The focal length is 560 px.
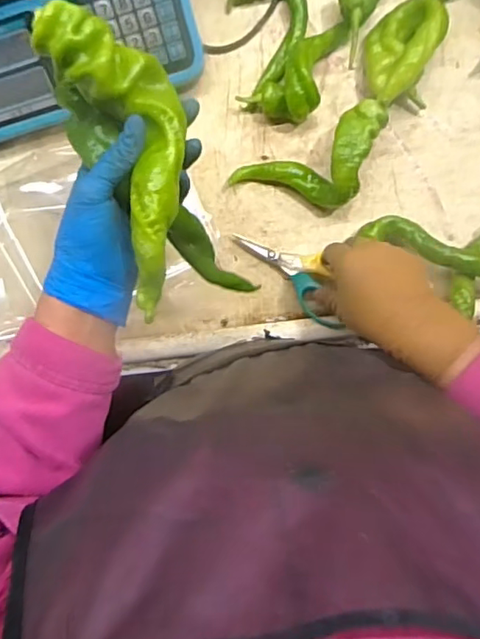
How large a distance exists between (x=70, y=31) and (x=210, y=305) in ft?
1.027

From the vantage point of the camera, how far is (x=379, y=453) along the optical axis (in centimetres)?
29.3

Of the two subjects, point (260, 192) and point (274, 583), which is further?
point (260, 192)

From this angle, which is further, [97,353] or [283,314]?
[283,314]

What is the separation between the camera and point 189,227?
43.2 cm

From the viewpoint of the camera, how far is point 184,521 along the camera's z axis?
10.32 inches

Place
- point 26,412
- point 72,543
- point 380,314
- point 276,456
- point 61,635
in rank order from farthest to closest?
point 380,314 → point 26,412 → point 276,456 → point 72,543 → point 61,635

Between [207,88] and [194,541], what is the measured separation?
1.603 ft

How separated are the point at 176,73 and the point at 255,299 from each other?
0.241 metres

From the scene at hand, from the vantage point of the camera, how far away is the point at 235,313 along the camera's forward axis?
1.980 feet

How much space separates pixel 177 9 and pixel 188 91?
0.249ft

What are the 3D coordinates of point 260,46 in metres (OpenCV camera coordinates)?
(0.020, -0.283, 0.598)

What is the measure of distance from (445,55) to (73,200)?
1.417 feet

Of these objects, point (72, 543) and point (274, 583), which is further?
point (72, 543)

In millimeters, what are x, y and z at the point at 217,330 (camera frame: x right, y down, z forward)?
(-24, 13, 591)

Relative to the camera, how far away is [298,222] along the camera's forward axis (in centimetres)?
60.2

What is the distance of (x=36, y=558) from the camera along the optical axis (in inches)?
10.45

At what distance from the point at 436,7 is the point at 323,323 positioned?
312mm

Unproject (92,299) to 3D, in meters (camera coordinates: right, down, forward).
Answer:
(-0.106, -0.014, 0.397)

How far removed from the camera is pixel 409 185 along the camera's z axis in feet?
1.965

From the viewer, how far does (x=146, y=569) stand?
24.4 centimetres

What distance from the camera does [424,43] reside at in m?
0.536

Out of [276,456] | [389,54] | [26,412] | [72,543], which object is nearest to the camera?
[72,543]
